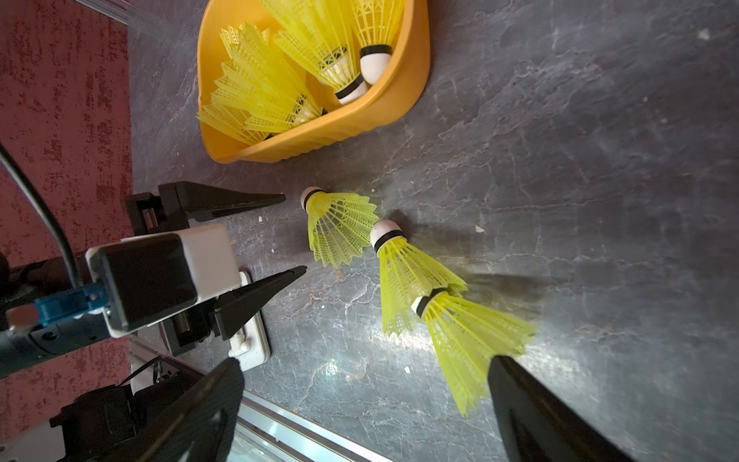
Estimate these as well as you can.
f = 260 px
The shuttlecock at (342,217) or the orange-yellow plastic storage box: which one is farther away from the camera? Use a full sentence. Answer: Of the two, the shuttlecock at (342,217) and the orange-yellow plastic storage box, the farther is the shuttlecock.
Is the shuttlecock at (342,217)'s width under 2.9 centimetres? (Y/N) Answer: N
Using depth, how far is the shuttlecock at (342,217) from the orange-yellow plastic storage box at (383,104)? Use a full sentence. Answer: The distance from the shuttlecock at (342,217) to the orange-yellow plastic storage box at (383,104) is 9.9 centimetres.
